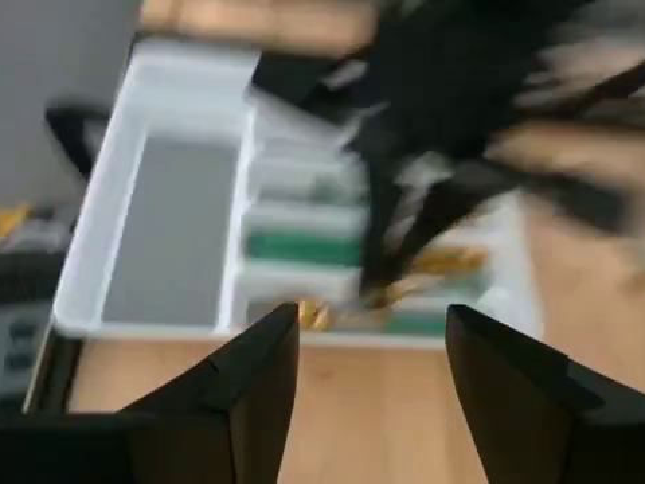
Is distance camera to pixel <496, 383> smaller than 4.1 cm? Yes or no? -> No.
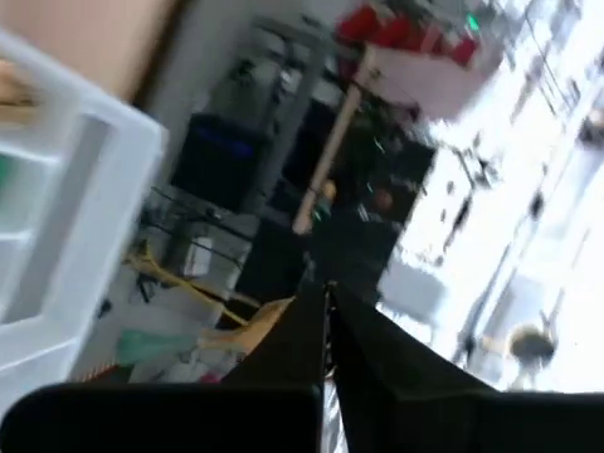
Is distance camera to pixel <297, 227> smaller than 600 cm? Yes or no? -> Yes.
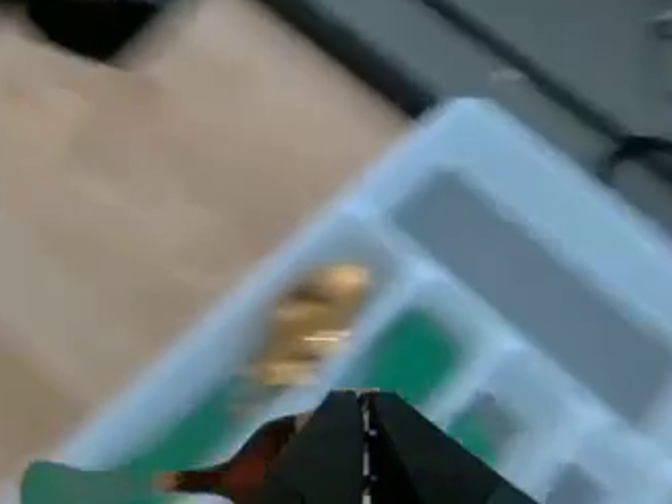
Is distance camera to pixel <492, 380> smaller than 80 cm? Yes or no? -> Yes.
